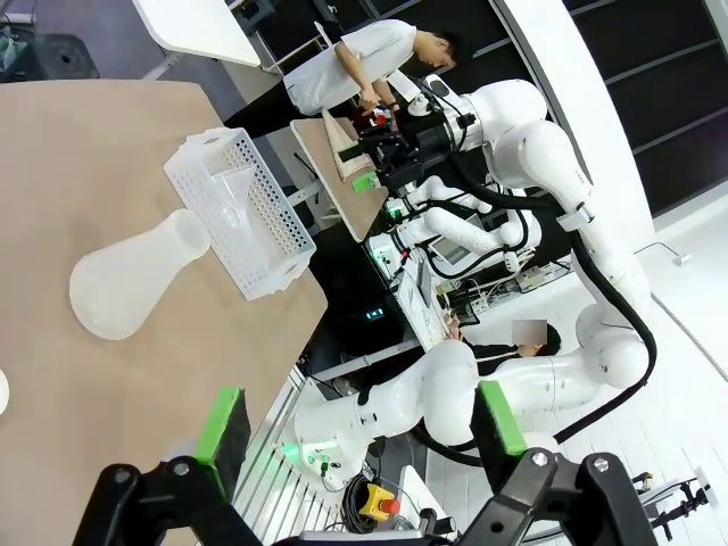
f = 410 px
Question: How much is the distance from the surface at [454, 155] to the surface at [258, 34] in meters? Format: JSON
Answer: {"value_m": 4.27}

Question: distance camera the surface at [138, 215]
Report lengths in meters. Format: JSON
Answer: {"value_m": 0.51}

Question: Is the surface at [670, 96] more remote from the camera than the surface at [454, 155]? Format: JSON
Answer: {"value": true}

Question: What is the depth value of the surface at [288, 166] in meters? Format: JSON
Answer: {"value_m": 3.40}

